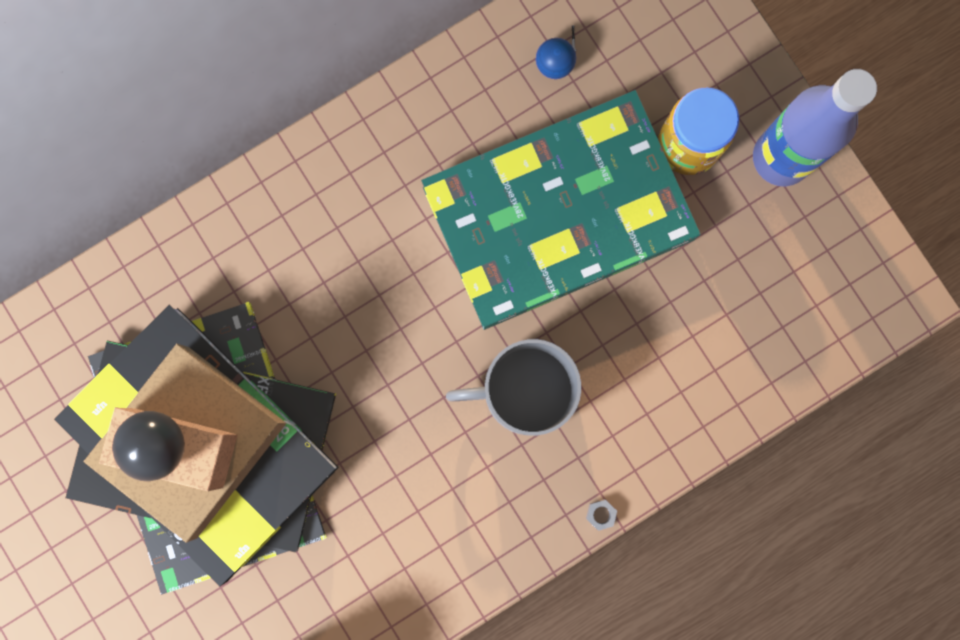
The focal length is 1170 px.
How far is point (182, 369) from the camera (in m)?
1.041
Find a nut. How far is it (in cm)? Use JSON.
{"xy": [611, 515], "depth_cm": 111.0}
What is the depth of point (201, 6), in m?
1.280
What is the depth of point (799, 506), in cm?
184.2
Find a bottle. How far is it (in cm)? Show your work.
Pixel: (812, 129)
Opposite edges: (792, 102), (839, 149)
Apparent size = √((839 - 792)² + (149 - 102)²) = 66 px
True size ≈ 5.7 cm
Distance = focal length · true size / apparent size = 1170 · 5.7 / 66 = 101.0 cm
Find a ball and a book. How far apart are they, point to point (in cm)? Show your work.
Ball: at (555, 58), depth ≈ 112.7 cm
Book: at (560, 209), depth ≈ 111.6 cm
Gap across the image ≈ 14.6 cm
Depth gap = 112.7 - 111.6 = 1.1 cm
Distance = √(gap across the image² + depth gap²) = √(14.6² + 1.1²) = 14.6 cm
